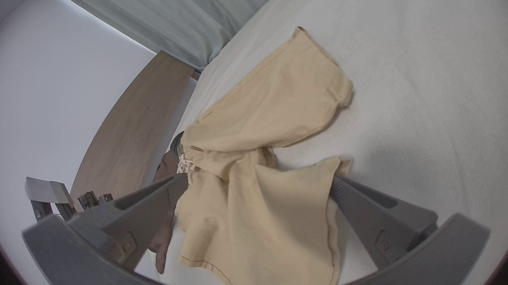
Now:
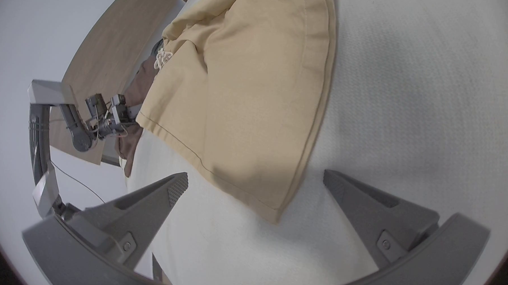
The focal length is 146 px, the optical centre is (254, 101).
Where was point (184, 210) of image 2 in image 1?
out of view
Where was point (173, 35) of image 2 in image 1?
[192, 146]
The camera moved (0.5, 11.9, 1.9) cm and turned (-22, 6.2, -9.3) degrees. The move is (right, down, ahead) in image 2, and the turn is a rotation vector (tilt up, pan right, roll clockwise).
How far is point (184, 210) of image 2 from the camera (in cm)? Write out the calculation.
In image 1: out of view, so can't triangulate
Depth by eye ≈ 12.2 cm
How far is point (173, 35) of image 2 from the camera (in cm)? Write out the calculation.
In image 1: (192, 146)
Lens distortion: too large to triangulate
Depth by eye ≈ 32.4 cm
